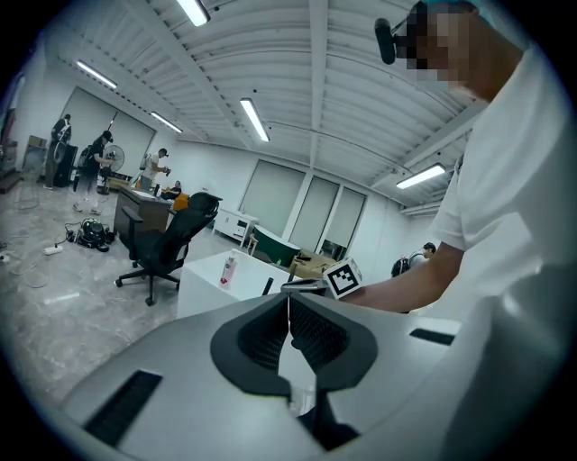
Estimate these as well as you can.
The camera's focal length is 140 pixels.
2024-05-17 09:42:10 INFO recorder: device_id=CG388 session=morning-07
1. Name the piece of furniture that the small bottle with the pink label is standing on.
A white table.
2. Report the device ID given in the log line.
The device ID is CG388.
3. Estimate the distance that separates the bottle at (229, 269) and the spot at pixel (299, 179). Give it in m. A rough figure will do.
approx. 3.5 meters
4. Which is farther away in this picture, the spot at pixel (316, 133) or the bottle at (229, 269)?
the spot at pixel (316, 133)
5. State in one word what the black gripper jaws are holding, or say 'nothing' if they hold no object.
Nothing
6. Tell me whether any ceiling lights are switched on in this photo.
Yes, several are on.
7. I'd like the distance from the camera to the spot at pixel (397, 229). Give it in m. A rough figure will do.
approx. 3.3 meters
